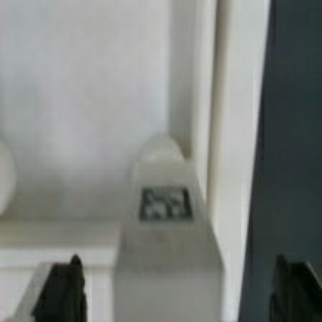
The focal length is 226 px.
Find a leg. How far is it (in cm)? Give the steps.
Location: (170, 216)
Edges: (124, 230), (210, 230)
Size in the image = 210 − 124 = 86 px
Real size ≈ 3.1 cm
Distance from the camera = focal length × real size / size in the image = 226 × 3.1 / 86 = 8.1 cm
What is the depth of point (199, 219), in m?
0.09
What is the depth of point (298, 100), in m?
0.16
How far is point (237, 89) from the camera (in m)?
0.13
